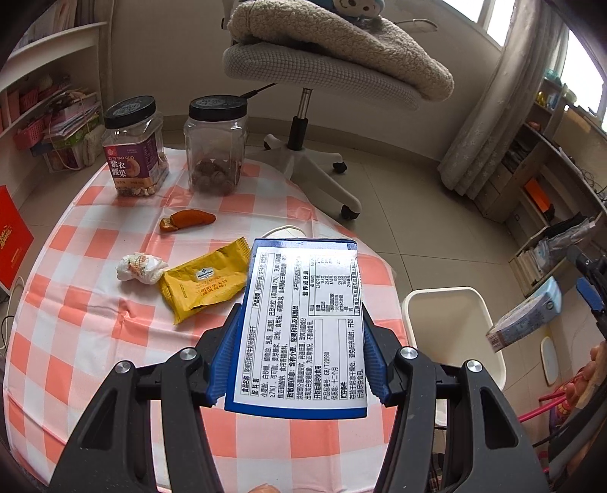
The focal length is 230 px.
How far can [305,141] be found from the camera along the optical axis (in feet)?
3.833

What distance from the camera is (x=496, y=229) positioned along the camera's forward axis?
1132mm

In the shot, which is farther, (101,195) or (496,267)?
(496,267)

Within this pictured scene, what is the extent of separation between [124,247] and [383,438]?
436 mm

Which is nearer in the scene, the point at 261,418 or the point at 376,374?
the point at 376,374

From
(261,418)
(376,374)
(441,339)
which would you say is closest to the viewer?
(376,374)

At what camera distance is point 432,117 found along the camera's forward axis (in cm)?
105.2

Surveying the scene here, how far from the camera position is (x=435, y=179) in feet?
4.154

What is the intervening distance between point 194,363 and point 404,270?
77.0 cm

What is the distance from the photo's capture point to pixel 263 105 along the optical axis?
103.4 cm

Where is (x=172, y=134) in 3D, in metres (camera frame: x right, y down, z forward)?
(-0.680, -0.632, 1.012)

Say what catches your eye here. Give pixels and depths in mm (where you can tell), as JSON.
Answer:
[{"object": "yellow wrapper", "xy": [203, 284], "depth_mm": 271}, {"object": "checked tablecloth", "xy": [95, 303]}, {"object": "blue snack box", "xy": [300, 322], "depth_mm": 99}]

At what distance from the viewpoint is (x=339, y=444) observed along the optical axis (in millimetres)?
189

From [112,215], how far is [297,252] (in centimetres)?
38.3

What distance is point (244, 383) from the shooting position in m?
0.083

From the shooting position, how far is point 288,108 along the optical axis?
41.62 inches

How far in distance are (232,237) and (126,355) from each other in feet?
0.731

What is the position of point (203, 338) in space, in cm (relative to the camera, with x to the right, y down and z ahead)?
(-4.0, 3.7, 8.8)
